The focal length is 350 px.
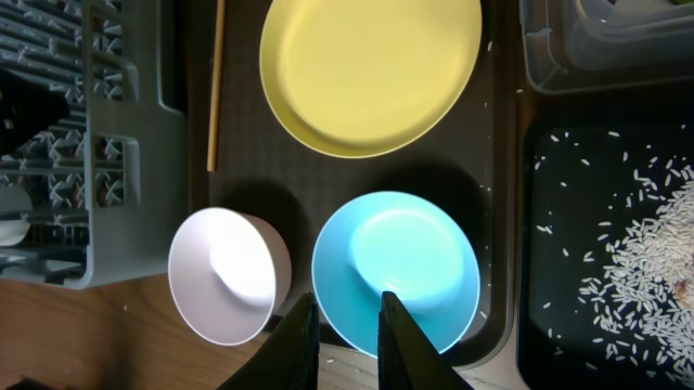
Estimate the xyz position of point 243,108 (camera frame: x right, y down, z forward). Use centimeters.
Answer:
(-9.9, -8.3, 34.6)

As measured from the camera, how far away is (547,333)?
0.819ft

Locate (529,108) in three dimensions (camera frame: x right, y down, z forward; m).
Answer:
(0.133, -0.061, 0.251)

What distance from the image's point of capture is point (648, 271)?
0.225 meters

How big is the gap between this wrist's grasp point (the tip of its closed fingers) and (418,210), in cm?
19.0

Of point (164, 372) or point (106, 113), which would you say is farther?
point (164, 372)

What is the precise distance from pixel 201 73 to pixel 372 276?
26.9 centimetres

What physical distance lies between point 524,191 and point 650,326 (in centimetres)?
11.5

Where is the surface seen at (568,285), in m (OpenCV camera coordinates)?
(0.157, 0.064, 0.244)

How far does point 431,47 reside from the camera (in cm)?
27.4

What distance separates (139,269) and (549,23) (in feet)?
1.309

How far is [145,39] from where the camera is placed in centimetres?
33.5

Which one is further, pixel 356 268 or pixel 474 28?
pixel 356 268

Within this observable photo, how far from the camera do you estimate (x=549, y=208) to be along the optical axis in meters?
0.248

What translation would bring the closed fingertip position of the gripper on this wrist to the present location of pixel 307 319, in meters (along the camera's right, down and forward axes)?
(-0.009, -0.004, -0.008)

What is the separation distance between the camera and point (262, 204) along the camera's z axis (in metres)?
0.340

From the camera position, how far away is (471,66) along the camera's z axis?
252 mm

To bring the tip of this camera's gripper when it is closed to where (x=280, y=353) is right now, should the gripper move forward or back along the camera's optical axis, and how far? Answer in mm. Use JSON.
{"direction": "back", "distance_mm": 27}

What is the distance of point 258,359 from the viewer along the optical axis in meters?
0.065

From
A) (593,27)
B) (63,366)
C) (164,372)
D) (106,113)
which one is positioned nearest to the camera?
(593,27)

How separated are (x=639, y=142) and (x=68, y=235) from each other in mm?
577

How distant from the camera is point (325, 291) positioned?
273 millimetres

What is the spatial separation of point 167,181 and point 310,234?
15.9cm

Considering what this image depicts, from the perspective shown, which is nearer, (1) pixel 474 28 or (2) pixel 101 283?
(1) pixel 474 28

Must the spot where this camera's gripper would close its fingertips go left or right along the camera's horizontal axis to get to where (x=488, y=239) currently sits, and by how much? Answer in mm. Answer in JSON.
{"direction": "right", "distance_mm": 108}

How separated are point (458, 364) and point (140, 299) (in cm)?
35.8

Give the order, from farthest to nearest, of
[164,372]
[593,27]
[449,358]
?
[164,372], [449,358], [593,27]
